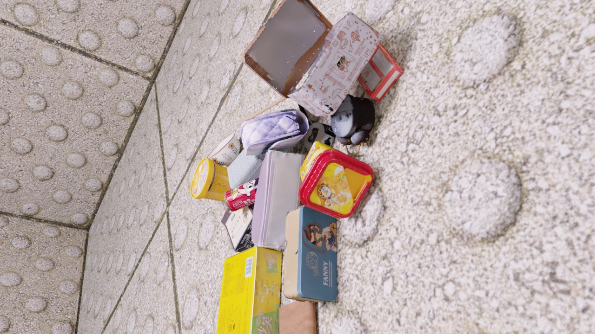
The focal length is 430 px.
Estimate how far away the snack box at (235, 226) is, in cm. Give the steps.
Endpoints: (240, 208), (239, 251)
Actual size ≈ 11.0 cm
Size in pixels = sqrt((240 - 239)^2 + (251 - 208)^2) = 43 px
Distance from the camera = focal length * actual size / size in pixels = 430 * 11.0 / 43 = 110.0 cm
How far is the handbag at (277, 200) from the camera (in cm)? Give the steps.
Endpoints: (283, 152), (270, 248)
Actual size ≈ 20.8 cm
Size in pixels = sqrt((283 - 270)^2 + (248 - 152)^2) = 97 px
Distance from the camera = focal length * actual size / size in pixels = 430 * 20.8 / 97 = 92.2 cm
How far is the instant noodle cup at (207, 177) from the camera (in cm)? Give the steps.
Endpoints: (207, 158), (207, 199)
Actual size ≈ 11.8 cm
Size in pixels = 199 - 158 = 41 px
Distance from the camera = focal length * actual size / size in pixels = 430 * 11.8 / 41 = 123.8 cm
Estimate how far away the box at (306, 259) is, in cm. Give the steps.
Endpoints: (308, 207), (308, 301)
Actual size ≈ 17.3 cm
Size in pixels = 301 - 207 = 94 px
Distance from the camera = focal length * actual size / size in pixels = 430 * 17.3 / 94 = 79.1 cm
